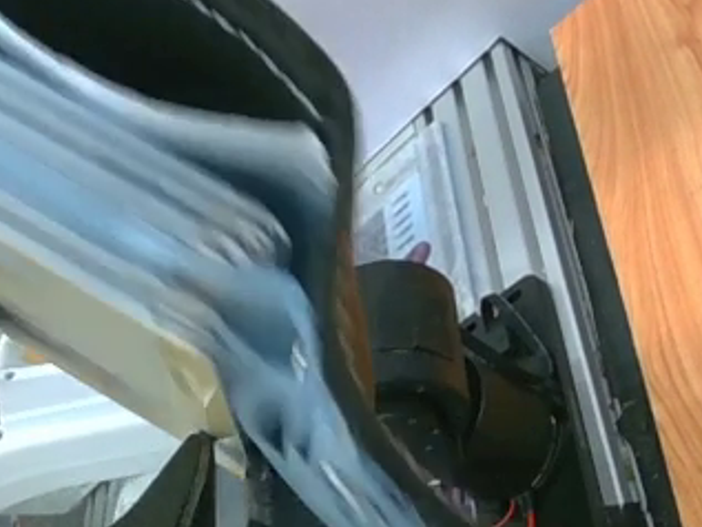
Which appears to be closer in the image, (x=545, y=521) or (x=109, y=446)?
(x=109, y=446)

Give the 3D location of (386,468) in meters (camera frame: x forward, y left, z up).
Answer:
(0.111, -0.004, -0.024)

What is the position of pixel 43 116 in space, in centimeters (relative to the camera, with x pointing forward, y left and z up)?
(11.2, 3.7, 1.7)

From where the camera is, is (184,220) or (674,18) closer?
(184,220)

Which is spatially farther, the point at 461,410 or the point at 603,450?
the point at 603,450

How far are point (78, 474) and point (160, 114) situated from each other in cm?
36.5

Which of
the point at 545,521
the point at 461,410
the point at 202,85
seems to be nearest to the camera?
the point at 202,85

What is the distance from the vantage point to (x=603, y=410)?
18.91 inches

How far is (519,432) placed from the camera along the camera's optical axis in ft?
1.477

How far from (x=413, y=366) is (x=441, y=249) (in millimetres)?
250

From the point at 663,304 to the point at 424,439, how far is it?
5.82 inches

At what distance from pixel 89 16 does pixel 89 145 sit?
15 millimetres

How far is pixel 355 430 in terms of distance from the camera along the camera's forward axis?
4.41 inches

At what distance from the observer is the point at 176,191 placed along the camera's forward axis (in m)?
0.112

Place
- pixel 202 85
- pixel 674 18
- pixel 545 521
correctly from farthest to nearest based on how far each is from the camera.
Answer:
pixel 674 18, pixel 545 521, pixel 202 85

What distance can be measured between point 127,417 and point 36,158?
0.326 m

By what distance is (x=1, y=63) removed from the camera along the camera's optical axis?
0.365 feet

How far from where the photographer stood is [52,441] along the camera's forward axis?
0.424 metres

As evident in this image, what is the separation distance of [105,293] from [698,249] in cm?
40.9

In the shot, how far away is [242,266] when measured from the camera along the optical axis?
0.368ft

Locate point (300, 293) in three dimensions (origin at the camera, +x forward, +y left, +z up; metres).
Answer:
(0.113, 0.006, -0.004)

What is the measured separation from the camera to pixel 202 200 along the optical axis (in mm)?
112

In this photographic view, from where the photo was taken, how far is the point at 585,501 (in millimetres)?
445
